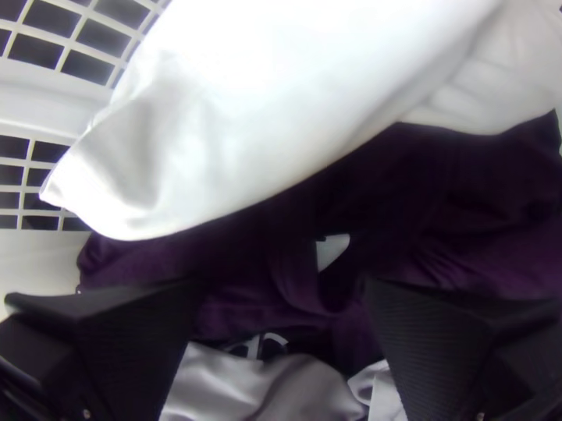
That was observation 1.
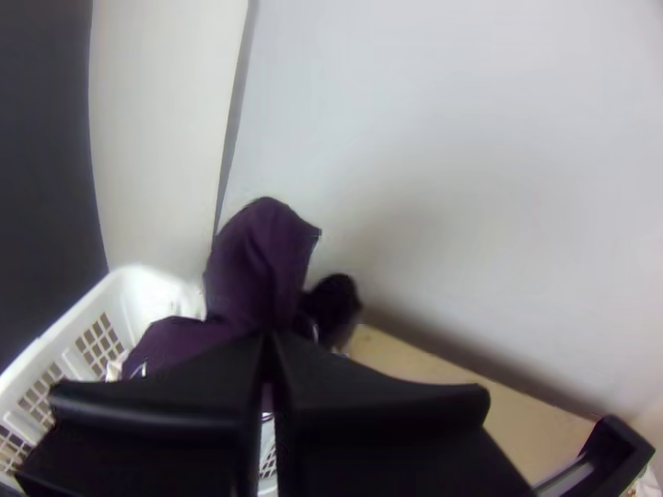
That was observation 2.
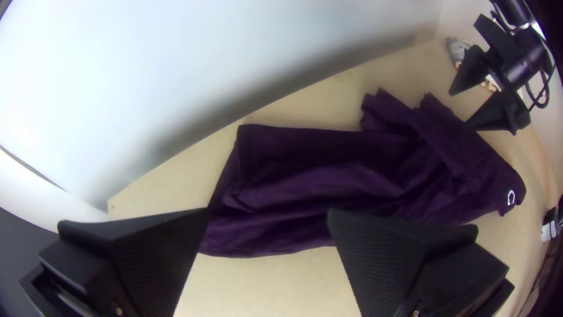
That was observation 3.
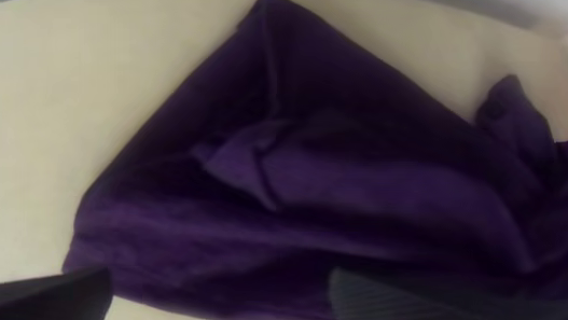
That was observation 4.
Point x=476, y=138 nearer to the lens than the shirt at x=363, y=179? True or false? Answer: false
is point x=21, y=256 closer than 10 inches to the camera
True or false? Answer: true
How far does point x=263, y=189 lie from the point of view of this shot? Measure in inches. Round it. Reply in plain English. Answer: Roughly 7 inches from the viewpoint.
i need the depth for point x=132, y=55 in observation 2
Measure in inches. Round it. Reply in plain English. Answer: I'd say 25 inches.
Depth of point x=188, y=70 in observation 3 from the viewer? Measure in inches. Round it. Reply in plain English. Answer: About 17 inches from the camera.
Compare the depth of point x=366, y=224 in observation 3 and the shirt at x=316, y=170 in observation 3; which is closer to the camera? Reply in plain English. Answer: Point x=366, y=224 in observation 3, it seems.
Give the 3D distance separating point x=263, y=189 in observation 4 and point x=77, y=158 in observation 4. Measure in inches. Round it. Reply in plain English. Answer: Just about 4 inches.
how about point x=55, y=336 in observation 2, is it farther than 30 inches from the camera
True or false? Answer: false
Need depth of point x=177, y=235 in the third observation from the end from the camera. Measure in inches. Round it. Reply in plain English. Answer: Looks like 36 inches.
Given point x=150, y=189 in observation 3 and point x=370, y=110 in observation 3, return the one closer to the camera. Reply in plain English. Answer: It's point x=370, y=110 in observation 3.
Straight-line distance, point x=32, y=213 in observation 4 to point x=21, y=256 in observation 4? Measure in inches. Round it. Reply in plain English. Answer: It comes to 1 inch.
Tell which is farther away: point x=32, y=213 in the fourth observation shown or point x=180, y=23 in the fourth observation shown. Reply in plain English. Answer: Point x=180, y=23 in the fourth observation shown is the more distant one.
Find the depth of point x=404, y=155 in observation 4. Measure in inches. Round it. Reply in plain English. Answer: Its depth is about 8 inches.
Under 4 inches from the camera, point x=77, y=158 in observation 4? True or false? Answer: false
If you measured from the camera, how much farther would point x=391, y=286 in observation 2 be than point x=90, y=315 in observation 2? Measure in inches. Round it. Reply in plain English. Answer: My estimate is 15 inches.
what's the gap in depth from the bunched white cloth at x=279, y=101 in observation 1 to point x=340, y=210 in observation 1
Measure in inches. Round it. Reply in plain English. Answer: About 1 inch further away.
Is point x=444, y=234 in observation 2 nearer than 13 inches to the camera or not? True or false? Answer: false
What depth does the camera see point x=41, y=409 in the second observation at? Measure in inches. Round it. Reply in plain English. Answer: It's about 11 inches away.
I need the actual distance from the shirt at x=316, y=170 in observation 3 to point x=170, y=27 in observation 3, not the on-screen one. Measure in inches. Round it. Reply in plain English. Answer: Around 16 inches, point to point.
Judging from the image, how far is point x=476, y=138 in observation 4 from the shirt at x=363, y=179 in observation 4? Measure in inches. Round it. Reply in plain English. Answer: 6 inches
